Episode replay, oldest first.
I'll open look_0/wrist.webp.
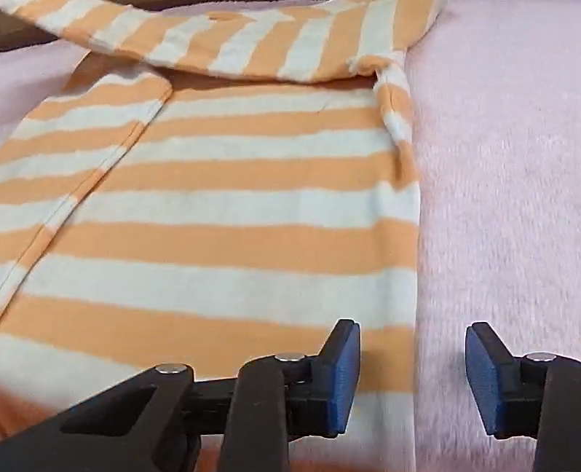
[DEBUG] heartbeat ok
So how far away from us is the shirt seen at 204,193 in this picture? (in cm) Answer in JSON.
{"estimate_cm": 25.5}
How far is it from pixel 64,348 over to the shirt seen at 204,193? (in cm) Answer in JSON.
{"estimate_cm": 9.9}
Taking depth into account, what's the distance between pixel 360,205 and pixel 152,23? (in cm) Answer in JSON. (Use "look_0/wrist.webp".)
{"estimate_cm": 26.5}
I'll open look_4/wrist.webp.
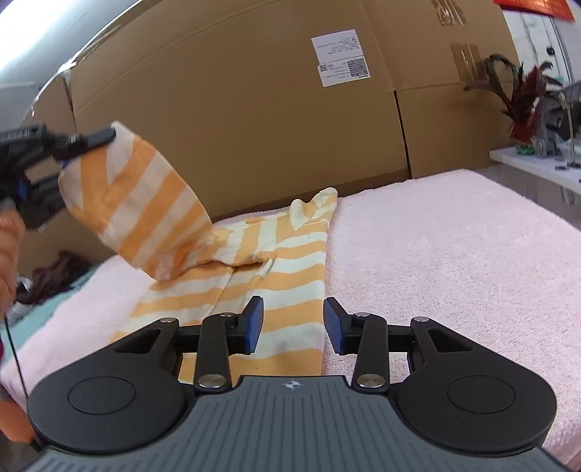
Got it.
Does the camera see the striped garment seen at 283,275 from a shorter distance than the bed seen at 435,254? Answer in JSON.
{"estimate": false}
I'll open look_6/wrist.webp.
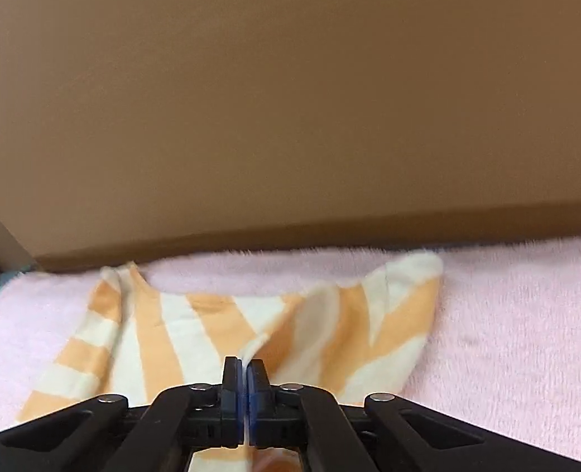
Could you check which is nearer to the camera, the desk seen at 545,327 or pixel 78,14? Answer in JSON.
{"estimate": "desk seen at 545,327"}
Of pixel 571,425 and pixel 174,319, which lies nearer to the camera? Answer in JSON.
{"estimate": "pixel 571,425"}
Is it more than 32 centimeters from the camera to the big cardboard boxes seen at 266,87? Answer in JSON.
{"estimate": false}
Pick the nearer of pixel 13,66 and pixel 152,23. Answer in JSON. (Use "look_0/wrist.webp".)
{"estimate": "pixel 152,23"}
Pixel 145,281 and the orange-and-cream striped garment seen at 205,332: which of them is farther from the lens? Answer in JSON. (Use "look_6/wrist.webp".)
{"estimate": "pixel 145,281"}
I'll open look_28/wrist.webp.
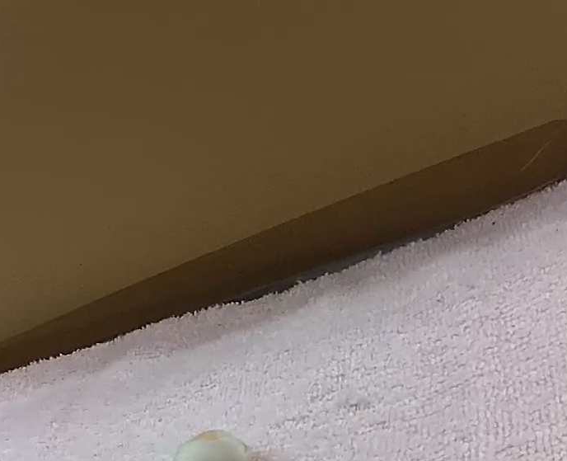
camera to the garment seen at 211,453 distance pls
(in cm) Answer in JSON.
{"estimate_cm": 14.2}
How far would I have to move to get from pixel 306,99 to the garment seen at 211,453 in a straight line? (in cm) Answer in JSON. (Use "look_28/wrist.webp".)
{"estimate_cm": 12.6}
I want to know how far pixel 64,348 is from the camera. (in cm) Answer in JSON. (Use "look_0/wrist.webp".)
{"estimate_cm": 19.7}
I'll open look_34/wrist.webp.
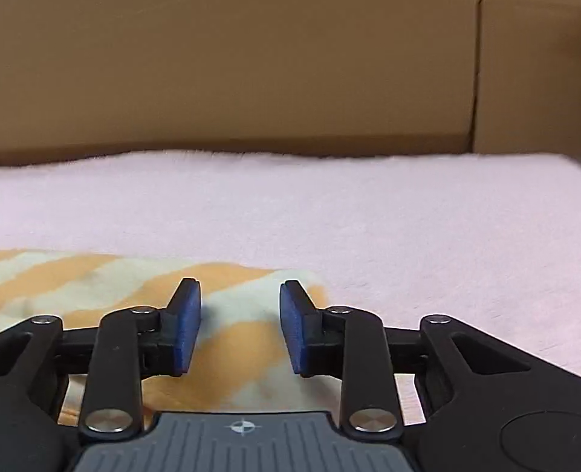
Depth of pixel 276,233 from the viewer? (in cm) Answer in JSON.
{"estimate_cm": 28.2}
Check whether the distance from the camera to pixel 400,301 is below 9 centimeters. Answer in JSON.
{"estimate": false}
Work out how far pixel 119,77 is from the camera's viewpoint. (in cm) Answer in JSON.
{"estimate_cm": 41.4}
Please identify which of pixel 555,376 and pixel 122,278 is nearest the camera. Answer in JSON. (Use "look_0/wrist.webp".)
{"estimate": "pixel 555,376"}
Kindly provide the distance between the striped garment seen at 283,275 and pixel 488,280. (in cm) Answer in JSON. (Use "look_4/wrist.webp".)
{"estimate_cm": 17.0}
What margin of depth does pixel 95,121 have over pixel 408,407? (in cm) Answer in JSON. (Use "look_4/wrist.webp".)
{"estimate_cm": 37.0}
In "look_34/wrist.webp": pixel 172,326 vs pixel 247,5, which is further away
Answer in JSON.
{"estimate": "pixel 247,5"}
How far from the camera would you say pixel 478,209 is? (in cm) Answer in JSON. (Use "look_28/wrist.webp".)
{"estimate_cm": 22.4}
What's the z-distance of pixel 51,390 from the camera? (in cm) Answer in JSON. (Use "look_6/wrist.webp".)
{"estimate_cm": 20.0}
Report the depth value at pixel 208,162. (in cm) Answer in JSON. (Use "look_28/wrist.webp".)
{"estimate_cm": 23.3}
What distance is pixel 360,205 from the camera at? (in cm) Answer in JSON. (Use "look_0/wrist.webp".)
{"estimate_cm": 22.6}
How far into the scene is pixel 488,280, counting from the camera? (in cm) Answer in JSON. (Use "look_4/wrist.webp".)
{"estimate_cm": 15.5}
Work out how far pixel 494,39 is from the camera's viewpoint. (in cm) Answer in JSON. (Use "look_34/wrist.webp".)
{"estimate_cm": 37.4}
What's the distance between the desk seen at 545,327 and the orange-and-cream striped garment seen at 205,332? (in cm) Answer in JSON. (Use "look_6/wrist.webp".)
{"estimate_cm": 15.7}
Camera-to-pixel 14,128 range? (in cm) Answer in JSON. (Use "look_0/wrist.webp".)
{"estimate_cm": 37.3}
